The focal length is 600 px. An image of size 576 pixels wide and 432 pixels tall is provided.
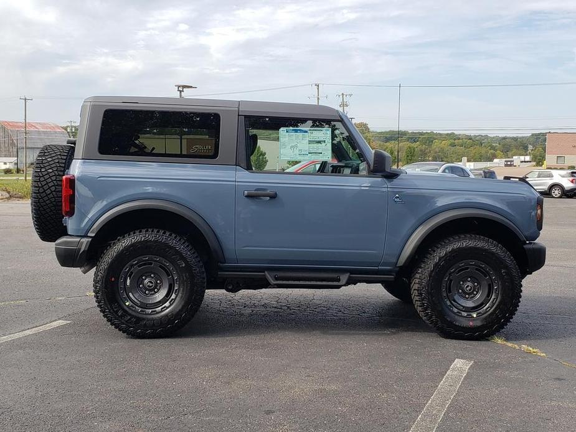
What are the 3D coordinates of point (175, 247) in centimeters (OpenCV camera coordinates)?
(-93, 26, 498)

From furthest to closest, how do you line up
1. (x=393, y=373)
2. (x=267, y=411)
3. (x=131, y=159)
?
1. (x=131, y=159)
2. (x=393, y=373)
3. (x=267, y=411)

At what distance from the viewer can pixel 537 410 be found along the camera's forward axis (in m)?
3.64

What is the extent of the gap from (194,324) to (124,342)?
79 centimetres

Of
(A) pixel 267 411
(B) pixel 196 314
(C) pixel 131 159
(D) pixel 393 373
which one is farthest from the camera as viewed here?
(B) pixel 196 314

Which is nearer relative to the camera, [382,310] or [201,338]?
[201,338]

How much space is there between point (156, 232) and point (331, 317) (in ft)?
6.52

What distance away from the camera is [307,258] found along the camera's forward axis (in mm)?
5137

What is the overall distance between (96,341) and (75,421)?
5.40 feet

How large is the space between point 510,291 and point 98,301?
11.4ft

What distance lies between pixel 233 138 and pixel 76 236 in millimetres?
1548

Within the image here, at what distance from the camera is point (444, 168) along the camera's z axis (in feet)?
67.5

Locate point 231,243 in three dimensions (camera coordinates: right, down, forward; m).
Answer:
(-0.47, 0.23, 5.09)

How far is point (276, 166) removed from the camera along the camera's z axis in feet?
17.0

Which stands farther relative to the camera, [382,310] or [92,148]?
[382,310]

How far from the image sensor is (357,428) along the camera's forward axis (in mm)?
3357

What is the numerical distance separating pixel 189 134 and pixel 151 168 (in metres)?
0.44

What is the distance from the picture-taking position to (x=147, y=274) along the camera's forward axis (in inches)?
200

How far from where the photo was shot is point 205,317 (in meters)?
5.91

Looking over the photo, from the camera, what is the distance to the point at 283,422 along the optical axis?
3422 millimetres

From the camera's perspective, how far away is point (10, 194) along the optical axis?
1008 inches

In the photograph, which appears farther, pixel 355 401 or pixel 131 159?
pixel 131 159

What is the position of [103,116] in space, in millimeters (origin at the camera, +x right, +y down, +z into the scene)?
(-1559, -842, 5066)
